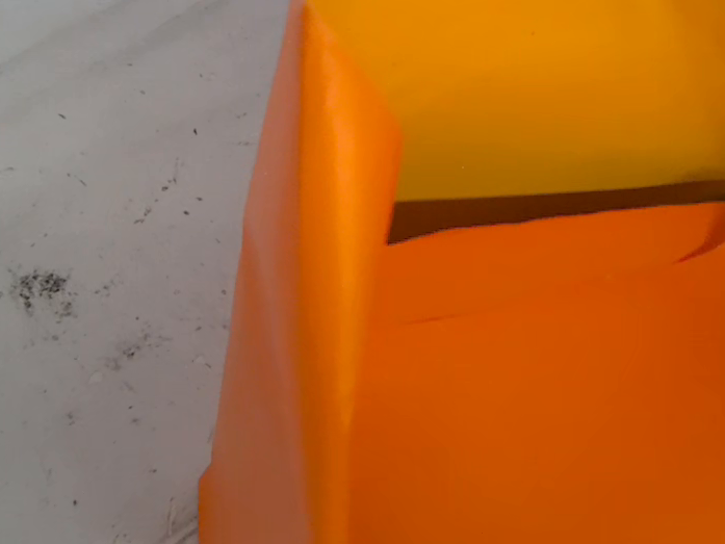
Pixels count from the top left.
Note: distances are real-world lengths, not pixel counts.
how far apart the point at (x=133, y=383) and the point at (x=188, y=20)
Roughly is fine.
=> 15 centimeters
Looking at this photo, what's the depth of the point at (x=122, y=273)? Roughly is fine.
=> 25 centimeters
What's the spatial distance between the point at (x=70, y=404) and the point at (x=7, y=537)? Roughly is fine.
=> 4 centimeters
